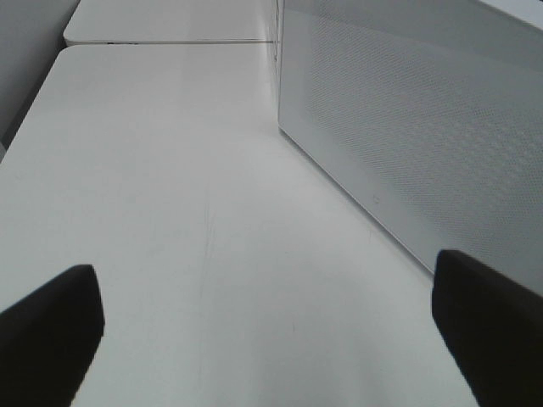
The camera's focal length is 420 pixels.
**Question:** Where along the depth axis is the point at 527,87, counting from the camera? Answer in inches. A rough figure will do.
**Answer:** 10 in

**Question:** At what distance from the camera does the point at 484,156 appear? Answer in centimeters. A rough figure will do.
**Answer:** 29 cm

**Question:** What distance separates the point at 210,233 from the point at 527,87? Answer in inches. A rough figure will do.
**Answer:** 12 in

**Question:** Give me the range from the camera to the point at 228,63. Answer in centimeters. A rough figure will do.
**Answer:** 65 cm

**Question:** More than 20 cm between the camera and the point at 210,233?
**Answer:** Yes

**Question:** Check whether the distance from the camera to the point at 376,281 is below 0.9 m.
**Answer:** Yes

